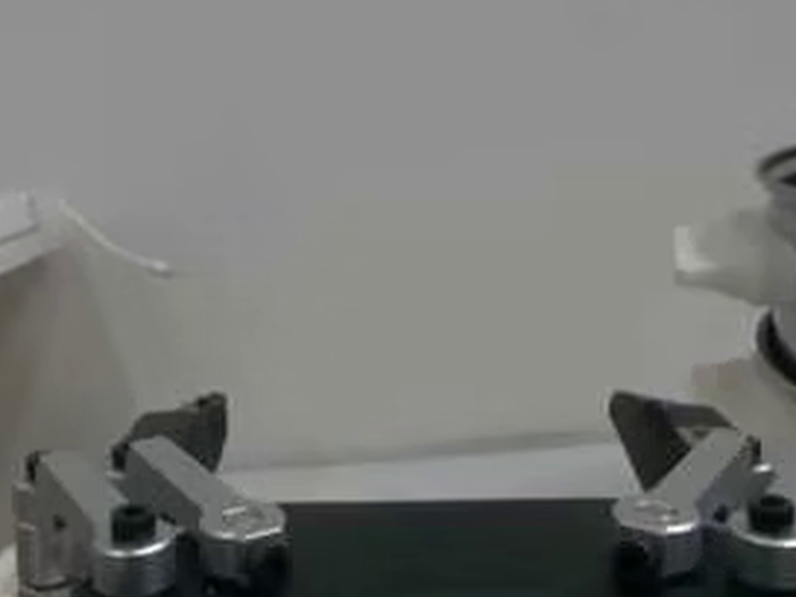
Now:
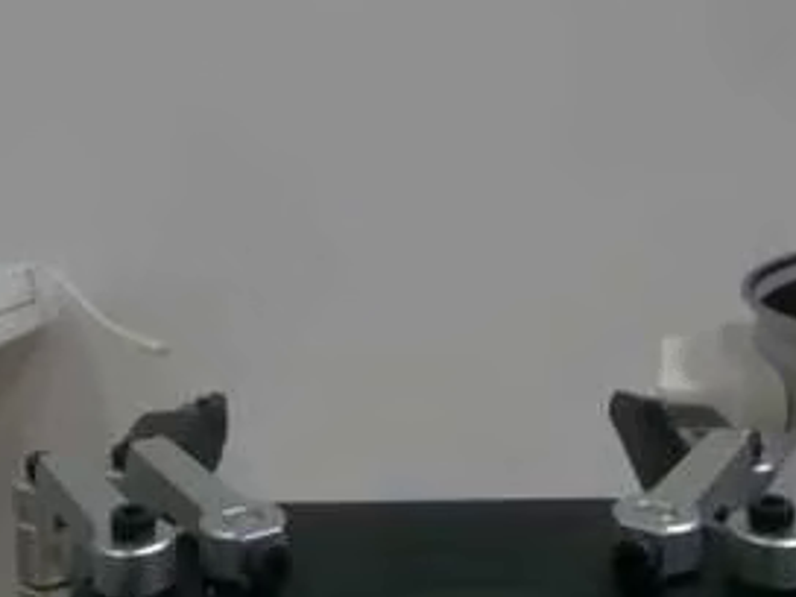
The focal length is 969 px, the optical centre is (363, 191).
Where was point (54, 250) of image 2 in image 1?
[52, 179]
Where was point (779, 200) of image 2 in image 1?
[778, 104]
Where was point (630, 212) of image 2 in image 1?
[629, 120]
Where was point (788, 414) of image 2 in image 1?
out of view
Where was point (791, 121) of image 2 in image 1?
[789, 24]
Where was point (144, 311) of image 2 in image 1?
[146, 237]
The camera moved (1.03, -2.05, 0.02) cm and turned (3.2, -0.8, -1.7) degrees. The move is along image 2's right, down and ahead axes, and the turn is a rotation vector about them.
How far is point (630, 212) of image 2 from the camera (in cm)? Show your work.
In image 1: (629, 120)
Lens distortion: small
Without the rotation = (629, 120) rotated by (-3.2, 0.8, 1.7) degrees = (644, 182)
Parallax in y = 182 - 212 = -30 px
Pixels from centre = 182 - 191 = -9 px
Depth = (focal length · move down - pixels from centre · move ahead) / parallax = (969 · (-2.05) - (-9) · 0.02) / (-30) = (-1986.45 - (-0.18)) / (-30) = -1986.27 / (-30) = 66.2 cm
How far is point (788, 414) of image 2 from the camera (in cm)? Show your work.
In image 1: out of view, so can't triangulate
Depth ≈ 33.5 cm
